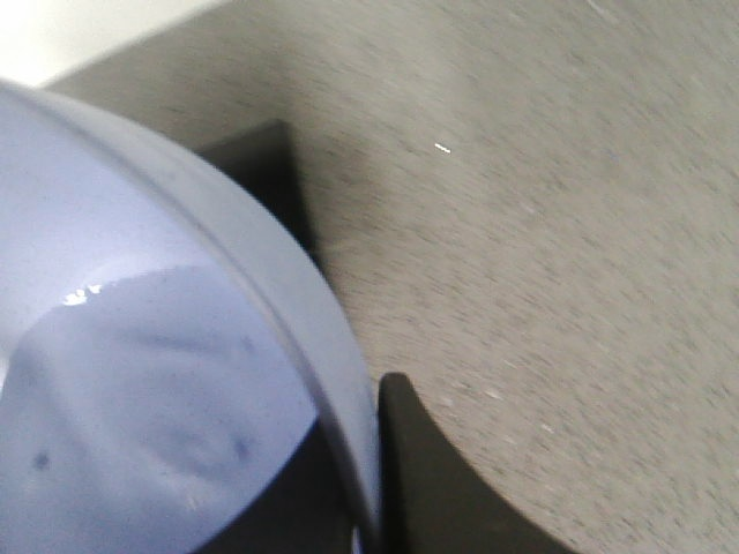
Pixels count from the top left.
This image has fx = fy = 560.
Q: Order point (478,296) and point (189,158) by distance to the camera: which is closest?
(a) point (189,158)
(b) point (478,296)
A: a
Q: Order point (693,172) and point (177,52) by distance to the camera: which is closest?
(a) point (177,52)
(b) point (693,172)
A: b
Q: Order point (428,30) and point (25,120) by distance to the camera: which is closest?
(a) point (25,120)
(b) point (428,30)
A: a
